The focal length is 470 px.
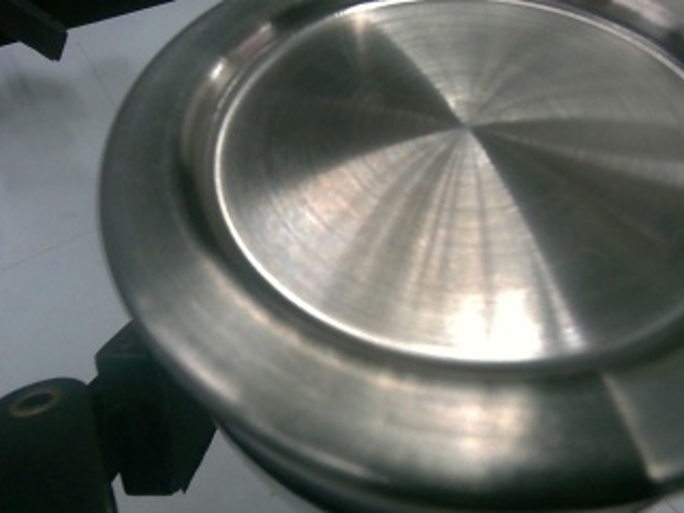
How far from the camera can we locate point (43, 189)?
283 millimetres

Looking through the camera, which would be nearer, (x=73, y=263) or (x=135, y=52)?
(x=73, y=263)

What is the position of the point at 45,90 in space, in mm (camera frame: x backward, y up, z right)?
(-351, 118, -210)

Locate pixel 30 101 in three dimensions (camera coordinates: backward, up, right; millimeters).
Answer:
(-343, 108, -215)

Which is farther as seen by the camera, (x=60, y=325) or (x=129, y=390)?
(x=60, y=325)

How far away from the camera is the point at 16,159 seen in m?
0.30

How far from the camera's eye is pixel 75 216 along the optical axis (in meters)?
0.27

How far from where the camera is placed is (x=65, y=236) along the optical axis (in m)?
0.26

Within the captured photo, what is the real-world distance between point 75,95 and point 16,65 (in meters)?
0.07

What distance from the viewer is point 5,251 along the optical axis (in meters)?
0.26

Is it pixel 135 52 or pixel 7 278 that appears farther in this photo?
pixel 135 52

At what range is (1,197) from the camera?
28.2cm

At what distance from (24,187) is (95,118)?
0.07 metres

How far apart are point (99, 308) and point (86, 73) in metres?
0.22

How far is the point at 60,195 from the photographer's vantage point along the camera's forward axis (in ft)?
0.91

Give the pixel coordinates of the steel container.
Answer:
[477, 214]

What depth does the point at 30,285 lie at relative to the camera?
23.8cm
